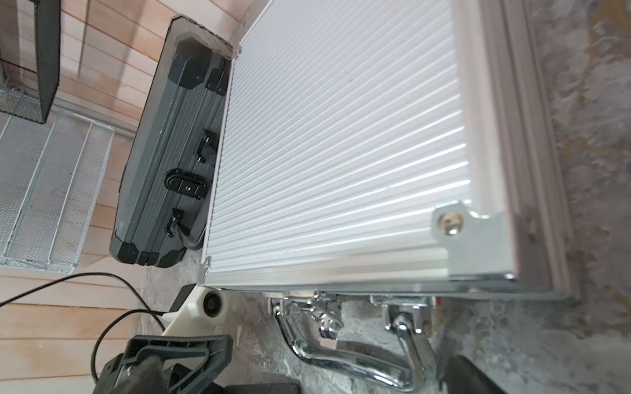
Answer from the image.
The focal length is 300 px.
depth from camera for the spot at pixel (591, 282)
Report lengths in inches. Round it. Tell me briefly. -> Roughly 4 inches.
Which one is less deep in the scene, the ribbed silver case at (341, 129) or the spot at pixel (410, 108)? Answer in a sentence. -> It's the spot at pixel (410, 108).
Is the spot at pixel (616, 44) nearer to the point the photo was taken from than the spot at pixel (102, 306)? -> Yes.
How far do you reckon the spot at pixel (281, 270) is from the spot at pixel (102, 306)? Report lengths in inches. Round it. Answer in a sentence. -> That's roughly 31 inches.
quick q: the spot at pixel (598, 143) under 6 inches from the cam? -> Yes.
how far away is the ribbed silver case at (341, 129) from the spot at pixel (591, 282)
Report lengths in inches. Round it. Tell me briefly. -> Estimated: 4 inches.
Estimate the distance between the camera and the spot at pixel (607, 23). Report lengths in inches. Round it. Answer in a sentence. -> It's roughly 5 inches from the lens.
